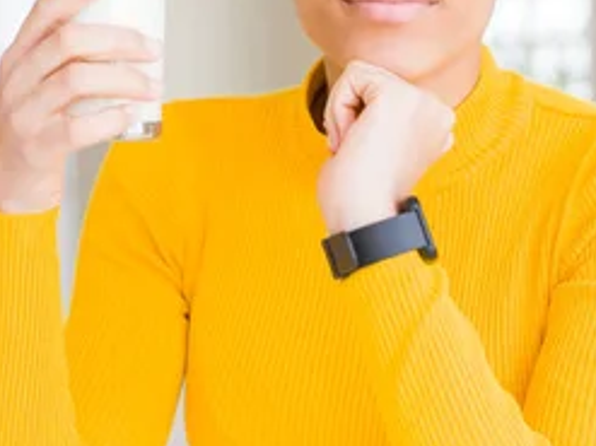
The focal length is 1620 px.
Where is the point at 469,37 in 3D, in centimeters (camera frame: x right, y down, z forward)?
(13, -14, 122)

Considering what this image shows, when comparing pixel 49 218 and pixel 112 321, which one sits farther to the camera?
pixel 112 321

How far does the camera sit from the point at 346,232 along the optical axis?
1060 mm

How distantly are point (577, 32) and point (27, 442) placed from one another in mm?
2489

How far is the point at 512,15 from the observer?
3617mm

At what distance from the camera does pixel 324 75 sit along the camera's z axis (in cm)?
136

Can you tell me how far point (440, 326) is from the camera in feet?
3.40

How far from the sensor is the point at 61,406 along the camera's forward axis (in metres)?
1.17

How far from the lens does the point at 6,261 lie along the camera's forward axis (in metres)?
1.11

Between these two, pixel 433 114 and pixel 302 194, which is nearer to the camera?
pixel 433 114

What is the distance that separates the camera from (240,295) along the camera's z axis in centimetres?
130

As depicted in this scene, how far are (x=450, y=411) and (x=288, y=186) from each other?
347 millimetres

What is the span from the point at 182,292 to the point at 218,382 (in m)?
0.09

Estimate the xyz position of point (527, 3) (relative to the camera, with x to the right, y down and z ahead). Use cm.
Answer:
(51, -48, 357)

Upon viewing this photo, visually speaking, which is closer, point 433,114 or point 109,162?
point 433,114

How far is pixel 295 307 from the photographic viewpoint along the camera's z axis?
4.18ft

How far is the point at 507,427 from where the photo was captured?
1.03 meters

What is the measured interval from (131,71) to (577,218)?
13.8 inches

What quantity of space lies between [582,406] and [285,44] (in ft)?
10.7

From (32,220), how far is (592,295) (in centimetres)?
39

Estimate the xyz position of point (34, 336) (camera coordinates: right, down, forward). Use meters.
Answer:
(-0.18, 0.08, 1.13)
